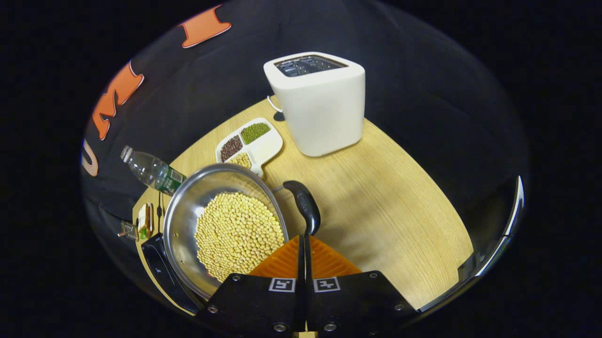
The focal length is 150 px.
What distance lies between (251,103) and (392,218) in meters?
0.558

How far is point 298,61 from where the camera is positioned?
20.8 cm

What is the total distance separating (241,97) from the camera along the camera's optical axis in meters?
0.438

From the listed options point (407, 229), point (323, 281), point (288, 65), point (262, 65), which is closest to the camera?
point (323, 281)

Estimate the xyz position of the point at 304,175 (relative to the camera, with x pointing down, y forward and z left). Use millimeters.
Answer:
(5, 246, -6)

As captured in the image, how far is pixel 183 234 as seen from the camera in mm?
208

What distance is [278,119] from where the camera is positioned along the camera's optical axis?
0.351 metres

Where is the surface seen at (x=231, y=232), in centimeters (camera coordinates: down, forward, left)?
(11.2, 21.1, 11.6)

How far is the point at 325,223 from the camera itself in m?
0.196

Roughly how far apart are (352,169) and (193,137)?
570 millimetres

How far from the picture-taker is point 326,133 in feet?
0.658

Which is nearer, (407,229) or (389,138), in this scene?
(407,229)

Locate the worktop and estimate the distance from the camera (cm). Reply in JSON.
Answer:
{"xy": [385, 202], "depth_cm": 18.6}

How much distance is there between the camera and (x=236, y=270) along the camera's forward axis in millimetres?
173

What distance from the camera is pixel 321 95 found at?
14.5cm

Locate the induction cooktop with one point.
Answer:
(157, 256)

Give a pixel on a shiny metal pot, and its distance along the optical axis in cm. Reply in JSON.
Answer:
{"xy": [221, 225], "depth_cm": 22.1}

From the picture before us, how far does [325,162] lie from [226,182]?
17.5 centimetres

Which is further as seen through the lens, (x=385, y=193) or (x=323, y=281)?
(x=385, y=193)

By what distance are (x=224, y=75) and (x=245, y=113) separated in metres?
0.174
